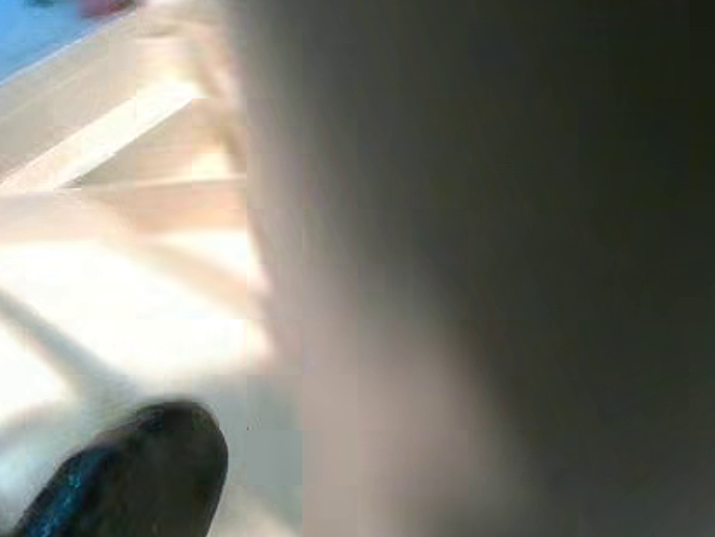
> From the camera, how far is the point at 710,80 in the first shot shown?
Approx. 93 mm.
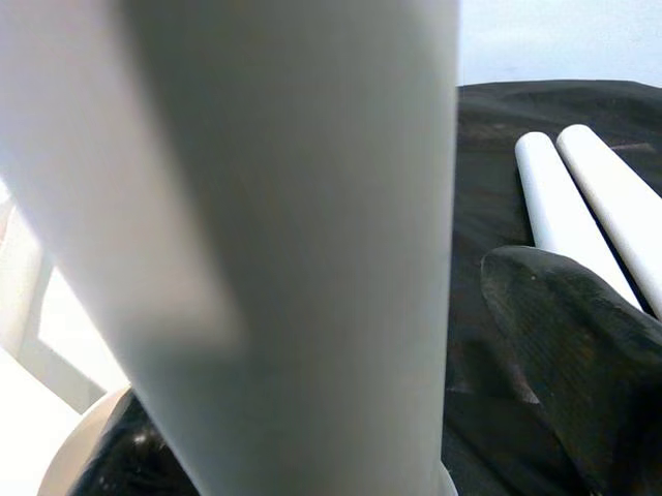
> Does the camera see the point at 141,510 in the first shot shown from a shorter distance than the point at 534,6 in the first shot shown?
Yep.
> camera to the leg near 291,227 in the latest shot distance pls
Approx. 58 mm.
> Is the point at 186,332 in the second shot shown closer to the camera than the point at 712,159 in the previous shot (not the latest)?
Yep.
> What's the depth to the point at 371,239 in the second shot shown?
Approx. 83 mm.
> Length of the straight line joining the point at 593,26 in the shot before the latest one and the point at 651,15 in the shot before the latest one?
Approx. 8 mm.
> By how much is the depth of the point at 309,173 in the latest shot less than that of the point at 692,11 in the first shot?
22 mm.
